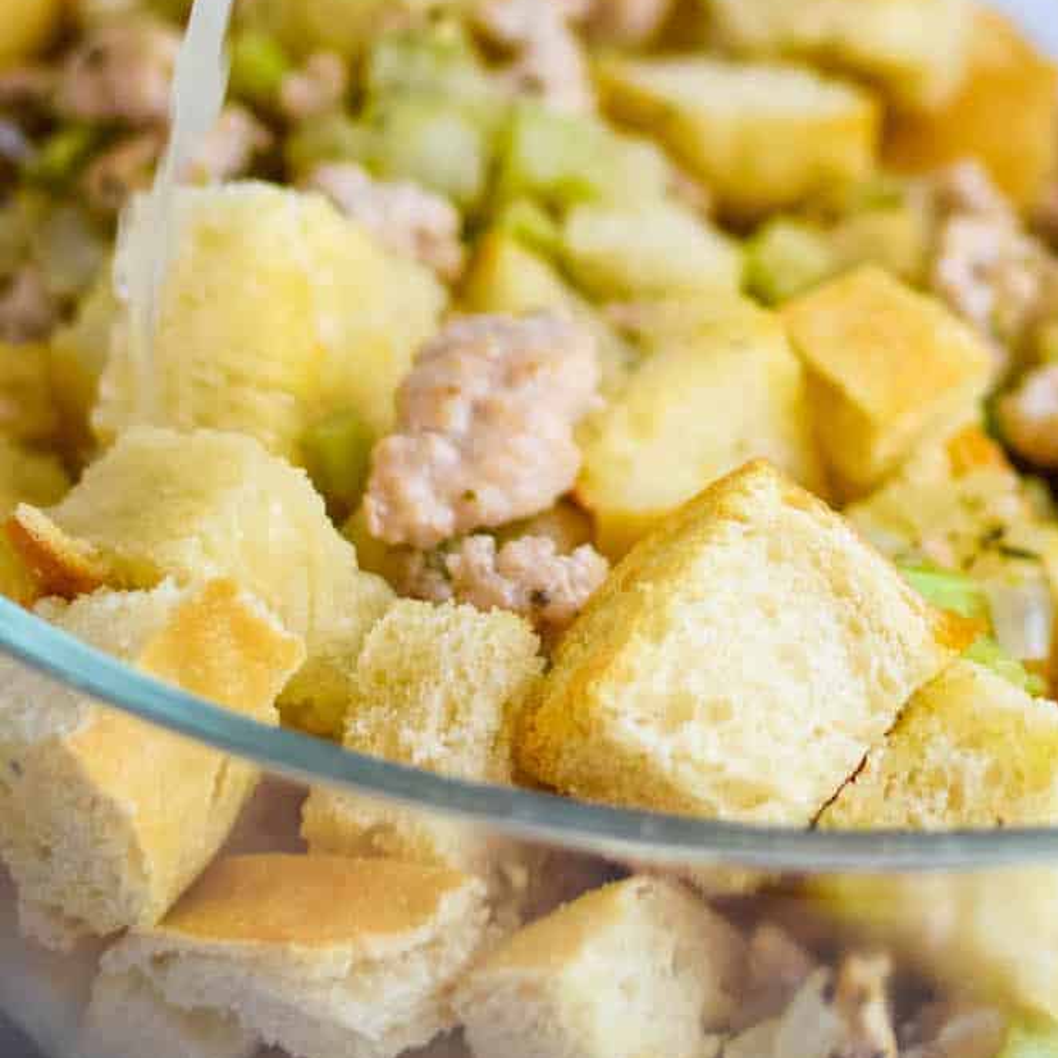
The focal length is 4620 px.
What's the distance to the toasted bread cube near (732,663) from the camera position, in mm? 415mm, roughly.
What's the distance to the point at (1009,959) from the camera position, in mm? 383mm, roughly.
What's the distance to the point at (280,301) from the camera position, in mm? 470mm, roughly.
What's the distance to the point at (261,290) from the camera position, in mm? 470mm, roughly.
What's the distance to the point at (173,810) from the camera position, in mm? 395mm, roughly.
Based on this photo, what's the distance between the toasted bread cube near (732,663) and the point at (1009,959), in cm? roughly 4.6cm
